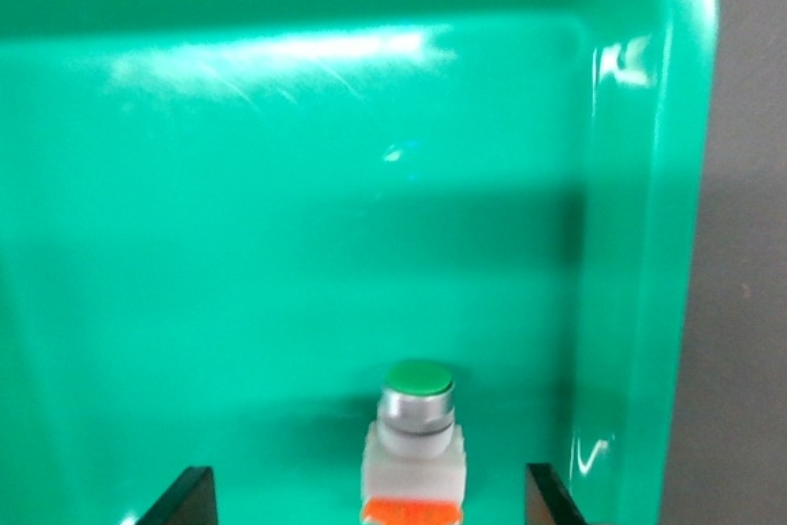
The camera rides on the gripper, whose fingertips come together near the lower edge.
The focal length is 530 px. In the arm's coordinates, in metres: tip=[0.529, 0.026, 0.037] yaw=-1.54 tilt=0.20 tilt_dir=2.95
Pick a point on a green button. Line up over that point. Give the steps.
Green button: pixel (411, 376)
Going straight down, the gripper lands at: (379, 458)
Offset right in the picture ≈ 0.011 m
Offset up in the picture ≈ 0.026 m
Picture right, in the arm's axes = (cos(yaw), sin(yaw)) = (cos(-1.54), sin(-1.54)) = (0.031, -1.000)
Picture up, in the arm's axes = (-sin(yaw), cos(yaw)) = (1.000, 0.031)
Move = offset right * picture right + offset up * picture up = 0.011 * (0.031, -1.000) + 0.026 * (1.000, 0.031) = (0.026, -0.010) m
New position = tip + move = (0.529, 0.026) + (0.026, -0.010) = (0.555, 0.016) m
Distance to move = sqrt(0.026^2 + (-0.010)^2) = 0.028 m
Already lined up (within 0.02 m)? 0.028 >= 0.02, so no
